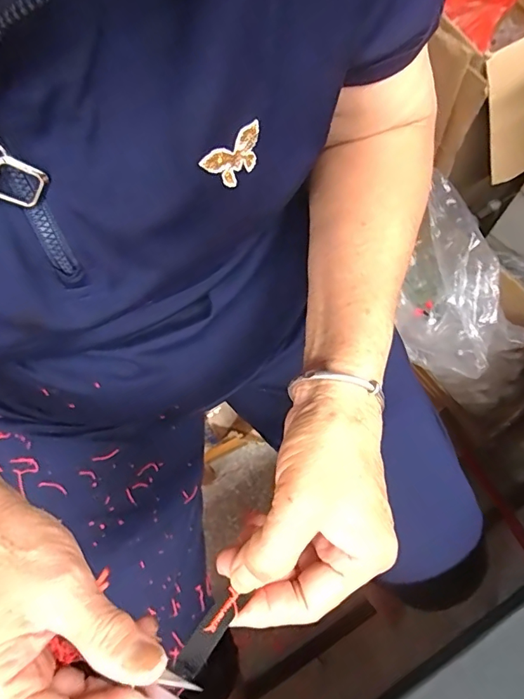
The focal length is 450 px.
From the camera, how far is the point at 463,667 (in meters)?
0.27

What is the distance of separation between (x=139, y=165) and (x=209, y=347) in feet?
0.56

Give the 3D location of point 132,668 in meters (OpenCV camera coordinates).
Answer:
(-0.055, 0.136, 0.190)

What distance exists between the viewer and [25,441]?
40.1 centimetres

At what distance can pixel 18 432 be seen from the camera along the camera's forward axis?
0.40m

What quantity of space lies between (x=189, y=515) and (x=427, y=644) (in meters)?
0.73

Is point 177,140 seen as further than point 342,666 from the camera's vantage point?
No

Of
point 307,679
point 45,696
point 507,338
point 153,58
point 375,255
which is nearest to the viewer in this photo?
point 153,58

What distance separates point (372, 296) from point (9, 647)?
0.779 feet

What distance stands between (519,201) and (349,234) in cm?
69.1

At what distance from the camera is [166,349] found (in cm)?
32.0

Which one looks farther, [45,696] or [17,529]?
[17,529]

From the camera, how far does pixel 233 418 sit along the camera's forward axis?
0.51 m

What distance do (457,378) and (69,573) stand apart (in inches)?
30.79

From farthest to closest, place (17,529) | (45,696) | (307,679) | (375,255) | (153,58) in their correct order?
(307,679) → (375,255) → (17,529) → (45,696) → (153,58)

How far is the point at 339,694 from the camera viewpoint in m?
0.88

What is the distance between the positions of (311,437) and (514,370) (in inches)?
31.97

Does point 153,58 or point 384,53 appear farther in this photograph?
point 384,53

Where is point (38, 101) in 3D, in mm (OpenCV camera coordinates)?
(-83, -92, 177)

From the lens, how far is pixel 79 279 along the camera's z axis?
8.86 inches

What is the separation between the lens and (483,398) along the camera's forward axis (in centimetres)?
78.2

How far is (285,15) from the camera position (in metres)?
0.18

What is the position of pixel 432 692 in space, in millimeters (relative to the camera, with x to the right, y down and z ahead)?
(104, 210, 265)
